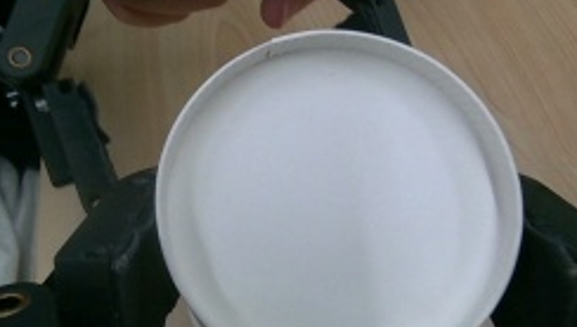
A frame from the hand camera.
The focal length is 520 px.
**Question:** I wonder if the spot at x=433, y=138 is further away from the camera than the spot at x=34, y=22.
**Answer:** No

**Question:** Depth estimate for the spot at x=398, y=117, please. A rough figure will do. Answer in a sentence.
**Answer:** The camera is 3 inches from the spot at x=398, y=117.

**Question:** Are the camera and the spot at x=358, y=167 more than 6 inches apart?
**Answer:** No

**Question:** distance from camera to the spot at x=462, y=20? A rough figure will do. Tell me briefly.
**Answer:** Depth: 12 inches.

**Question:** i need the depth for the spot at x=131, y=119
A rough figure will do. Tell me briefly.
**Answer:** Roughly 12 inches.

